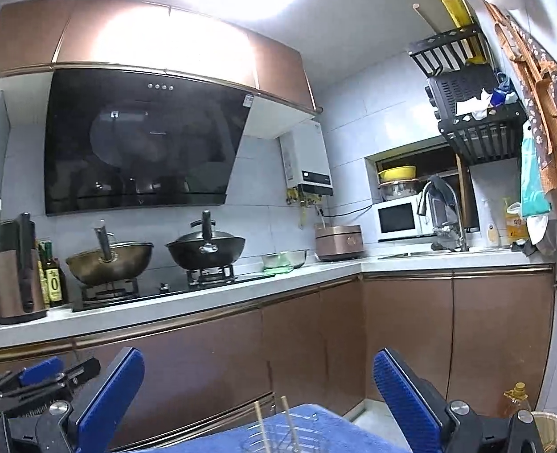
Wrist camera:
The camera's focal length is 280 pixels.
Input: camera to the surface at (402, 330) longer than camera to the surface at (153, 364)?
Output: yes
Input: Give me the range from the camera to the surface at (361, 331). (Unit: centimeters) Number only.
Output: 119
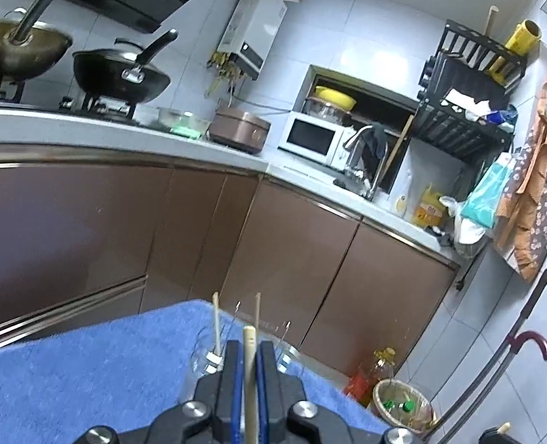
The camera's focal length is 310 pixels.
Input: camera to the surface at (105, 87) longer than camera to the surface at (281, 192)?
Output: no
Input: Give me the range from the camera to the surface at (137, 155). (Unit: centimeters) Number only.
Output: 60
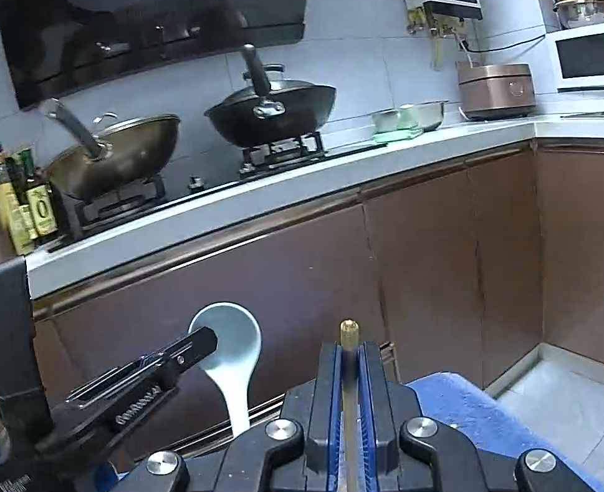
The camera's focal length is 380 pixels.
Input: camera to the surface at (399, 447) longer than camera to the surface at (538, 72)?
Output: no
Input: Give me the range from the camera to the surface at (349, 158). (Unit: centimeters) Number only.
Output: 67
